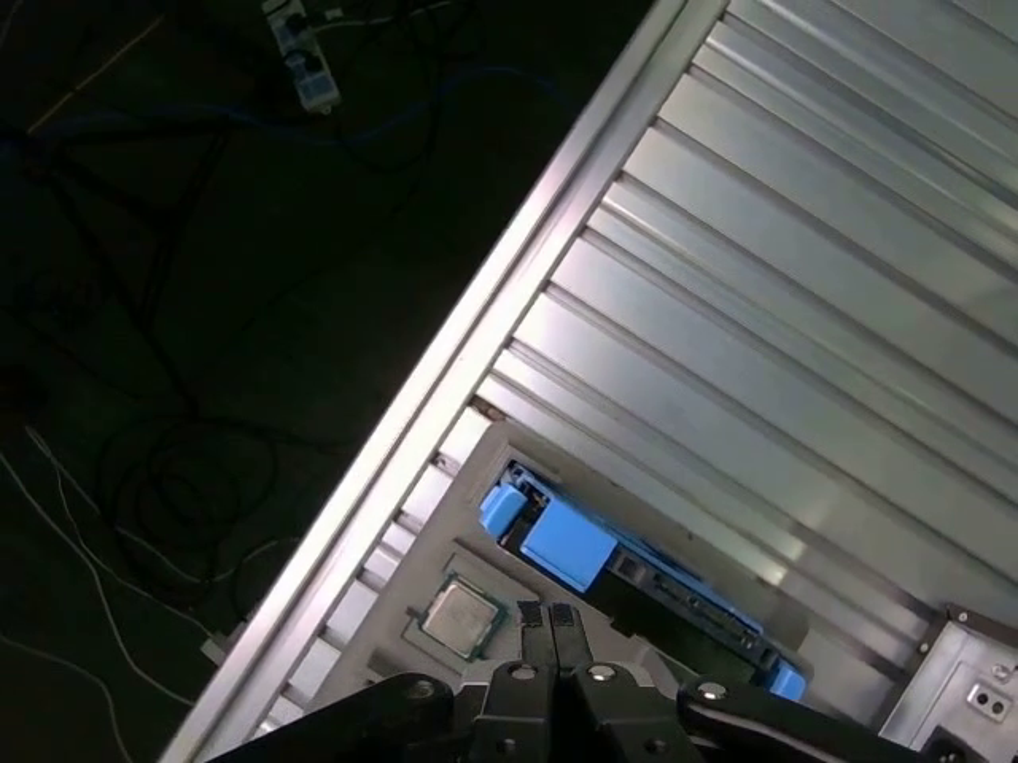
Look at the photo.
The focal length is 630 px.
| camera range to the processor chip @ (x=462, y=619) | 34.3 centimeters |
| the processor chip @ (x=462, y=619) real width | 3.6 centimeters |
